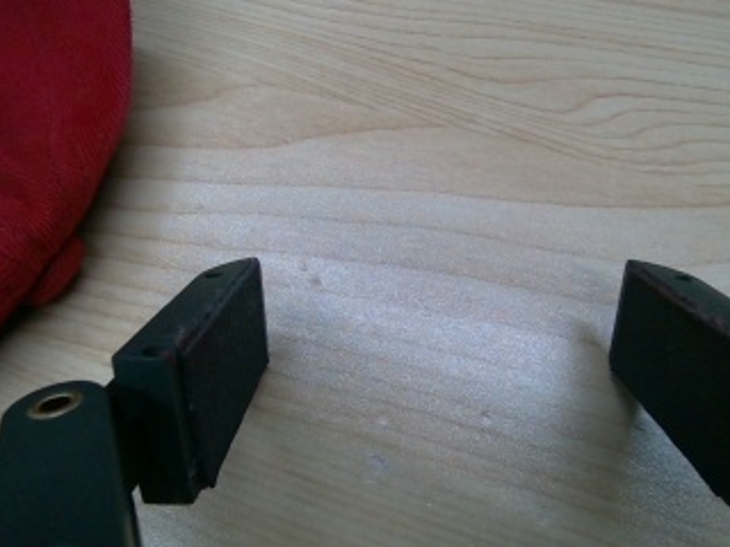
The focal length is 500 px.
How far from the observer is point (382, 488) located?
0.10 m

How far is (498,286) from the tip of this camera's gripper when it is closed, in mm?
15

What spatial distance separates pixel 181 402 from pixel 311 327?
0.05 metres

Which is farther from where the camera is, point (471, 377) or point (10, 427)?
point (471, 377)

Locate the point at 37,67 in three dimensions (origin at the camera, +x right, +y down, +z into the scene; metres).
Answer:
(-0.089, -0.056, 0.140)

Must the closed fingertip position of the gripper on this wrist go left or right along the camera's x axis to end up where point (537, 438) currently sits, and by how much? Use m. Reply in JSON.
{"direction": "right", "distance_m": 0.019}

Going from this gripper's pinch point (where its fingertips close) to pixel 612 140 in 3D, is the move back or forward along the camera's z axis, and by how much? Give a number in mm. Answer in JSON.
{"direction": "forward", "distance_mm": 19}

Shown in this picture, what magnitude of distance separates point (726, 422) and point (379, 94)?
0.380 ft

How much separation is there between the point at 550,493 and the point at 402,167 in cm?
8.4

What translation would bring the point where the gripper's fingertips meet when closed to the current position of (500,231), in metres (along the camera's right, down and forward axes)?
(0.017, -0.017, 0.009)

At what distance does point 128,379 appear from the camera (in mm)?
63

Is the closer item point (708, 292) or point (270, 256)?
point (708, 292)

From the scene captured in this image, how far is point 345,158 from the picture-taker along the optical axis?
0.13 meters

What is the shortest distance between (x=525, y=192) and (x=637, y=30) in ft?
0.25

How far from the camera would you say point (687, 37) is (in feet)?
0.49

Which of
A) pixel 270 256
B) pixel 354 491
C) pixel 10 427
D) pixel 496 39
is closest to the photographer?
pixel 10 427

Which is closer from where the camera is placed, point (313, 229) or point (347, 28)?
point (313, 229)

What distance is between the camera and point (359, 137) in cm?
13.5

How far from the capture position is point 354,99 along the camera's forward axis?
5.61 inches

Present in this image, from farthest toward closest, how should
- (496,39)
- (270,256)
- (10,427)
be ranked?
(496,39) > (270,256) > (10,427)

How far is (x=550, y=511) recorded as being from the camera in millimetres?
92

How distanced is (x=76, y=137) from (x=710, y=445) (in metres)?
0.14

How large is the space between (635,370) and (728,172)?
0.08m

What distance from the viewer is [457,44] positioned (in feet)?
0.50

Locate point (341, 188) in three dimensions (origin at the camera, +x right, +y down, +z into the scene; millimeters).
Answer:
(-6, -22, 128)

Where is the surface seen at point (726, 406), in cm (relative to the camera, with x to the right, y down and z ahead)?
(4.9, 1.8, 6.3)

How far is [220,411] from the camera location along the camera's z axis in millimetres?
75
